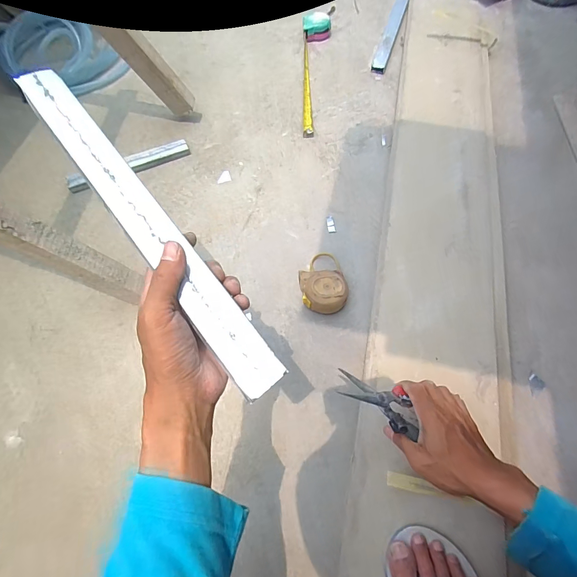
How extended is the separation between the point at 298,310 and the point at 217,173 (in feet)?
1.258

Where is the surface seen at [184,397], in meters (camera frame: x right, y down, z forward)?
(-0.075, 0.079, 0.250)

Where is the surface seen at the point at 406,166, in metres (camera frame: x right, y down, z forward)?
(0.258, -0.265, 0.746)

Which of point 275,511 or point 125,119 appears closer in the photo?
point 275,511

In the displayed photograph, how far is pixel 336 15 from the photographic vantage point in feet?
3.707

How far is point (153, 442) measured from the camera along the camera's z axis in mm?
243

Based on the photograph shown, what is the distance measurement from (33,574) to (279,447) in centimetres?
34.5

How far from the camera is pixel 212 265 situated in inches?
11.84

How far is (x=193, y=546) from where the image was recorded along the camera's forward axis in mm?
230

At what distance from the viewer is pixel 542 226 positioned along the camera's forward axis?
72.0 centimetres

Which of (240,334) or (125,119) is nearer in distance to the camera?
(240,334)

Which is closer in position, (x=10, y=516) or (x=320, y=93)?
(x=10, y=516)

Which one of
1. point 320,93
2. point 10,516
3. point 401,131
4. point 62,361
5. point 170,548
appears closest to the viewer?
point 170,548

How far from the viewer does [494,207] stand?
27.69 inches

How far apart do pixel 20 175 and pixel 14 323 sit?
357 millimetres

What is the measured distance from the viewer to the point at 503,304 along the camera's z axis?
59.3 cm

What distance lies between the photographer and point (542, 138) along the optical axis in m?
0.860

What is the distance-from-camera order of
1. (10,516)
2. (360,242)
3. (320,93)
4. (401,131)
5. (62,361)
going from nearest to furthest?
1. (10,516)
2. (62,361)
3. (360,242)
4. (401,131)
5. (320,93)

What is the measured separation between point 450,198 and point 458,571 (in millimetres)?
611

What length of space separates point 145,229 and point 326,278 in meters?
0.361

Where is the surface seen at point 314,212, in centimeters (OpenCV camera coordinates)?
(5.5, -15.9, 71.7)

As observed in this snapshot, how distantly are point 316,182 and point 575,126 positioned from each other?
697 millimetres

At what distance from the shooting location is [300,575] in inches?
17.36
